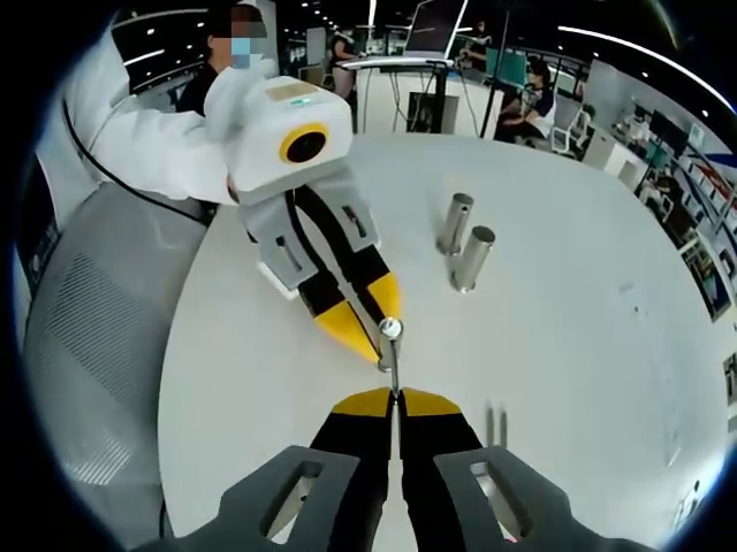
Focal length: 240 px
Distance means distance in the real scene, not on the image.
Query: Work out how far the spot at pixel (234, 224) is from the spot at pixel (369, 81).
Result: The direct distance between the spot at pixel (234, 224) and the spot at pixel (369, 81) works out to 174.3 cm.
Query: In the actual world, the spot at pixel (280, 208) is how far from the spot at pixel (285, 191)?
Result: The spot at pixel (280, 208) and the spot at pixel (285, 191) sit about 1.2 cm from each other.
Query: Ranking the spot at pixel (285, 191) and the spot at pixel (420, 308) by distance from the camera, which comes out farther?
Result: Of the spot at pixel (285, 191) and the spot at pixel (420, 308), the camera is farther from the spot at pixel (420, 308).
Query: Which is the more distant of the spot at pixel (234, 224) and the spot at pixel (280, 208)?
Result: When the spot at pixel (234, 224) and the spot at pixel (280, 208) are compared by camera distance, the farther is the spot at pixel (234, 224).
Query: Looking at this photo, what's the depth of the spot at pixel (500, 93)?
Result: The distance from the camera to the spot at pixel (500, 93) is 136.0 cm.
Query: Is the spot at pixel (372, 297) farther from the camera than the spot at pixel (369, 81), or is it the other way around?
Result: Of the pair the spot at pixel (372, 297) and the spot at pixel (369, 81), the one farther out is the spot at pixel (369, 81).
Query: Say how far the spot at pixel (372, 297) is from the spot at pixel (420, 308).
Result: The Euclidean distance from the spot at pixel (372, 297) to the spot at pixel (420, 308) measures 6.8 cm.
